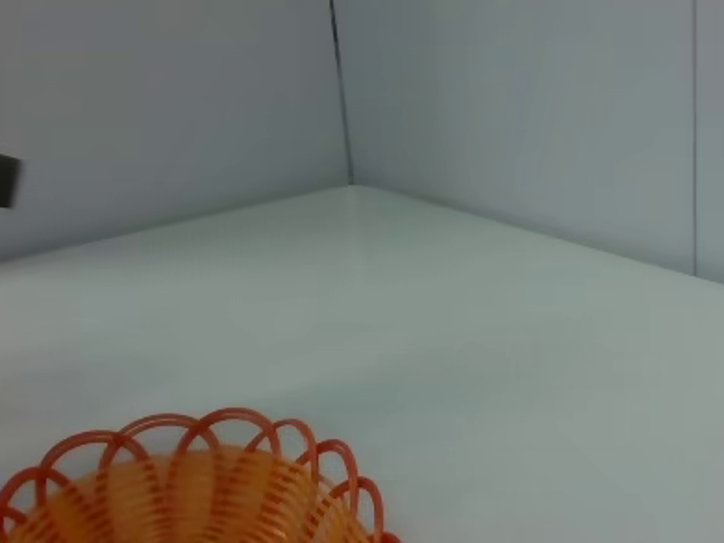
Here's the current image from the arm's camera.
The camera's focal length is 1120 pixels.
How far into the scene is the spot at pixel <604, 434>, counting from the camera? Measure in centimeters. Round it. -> ~48cm.
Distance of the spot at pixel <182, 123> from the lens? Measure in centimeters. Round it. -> ~95cm.
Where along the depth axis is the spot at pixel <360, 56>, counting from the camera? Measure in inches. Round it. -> ~39in.
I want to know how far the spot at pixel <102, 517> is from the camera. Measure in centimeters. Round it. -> ~41cm.
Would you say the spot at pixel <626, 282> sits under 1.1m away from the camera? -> Yes.
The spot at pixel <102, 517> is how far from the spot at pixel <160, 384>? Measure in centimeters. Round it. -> ~19cm.
